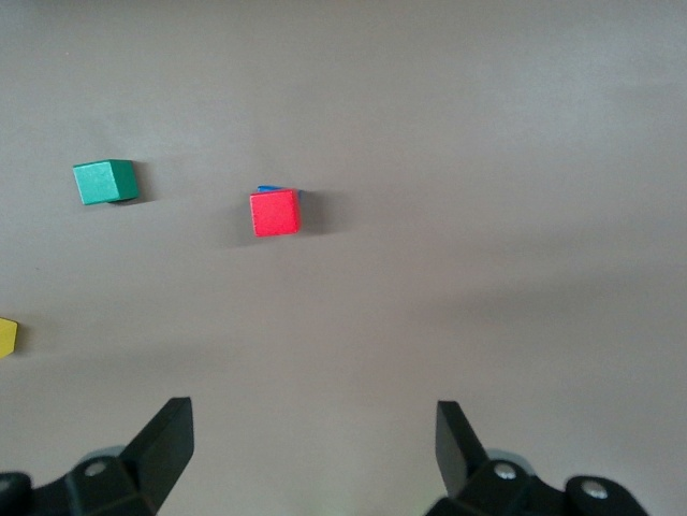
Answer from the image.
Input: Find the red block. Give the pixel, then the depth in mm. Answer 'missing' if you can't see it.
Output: [275, 211], 479 mm
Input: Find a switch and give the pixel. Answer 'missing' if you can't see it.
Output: missing
